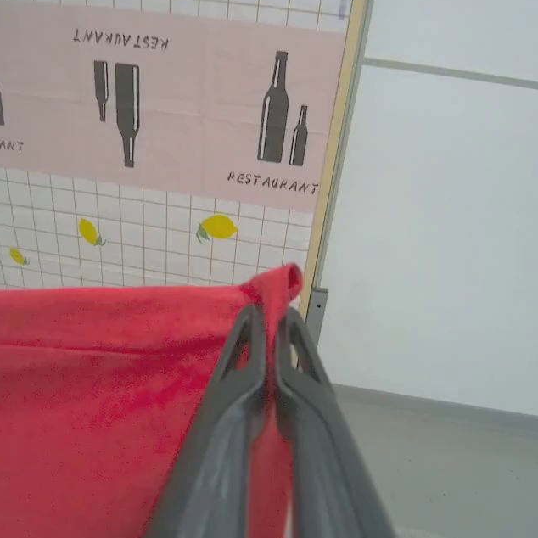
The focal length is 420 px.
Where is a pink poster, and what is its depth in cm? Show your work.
Position in the image: (162, 102)
Edges: (19, 166), (42, 3)
Span in pixels = √((42 - 19)² + (166 - 3)²) = 165 px
Actual span ≈ 30.2 cm
Depth = focal length × actual span / span in pixels = 420 × 30.2 / 165 = 76.9 cm
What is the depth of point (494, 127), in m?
0.839
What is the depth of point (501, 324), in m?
1.027
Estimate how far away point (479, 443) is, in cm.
112.9
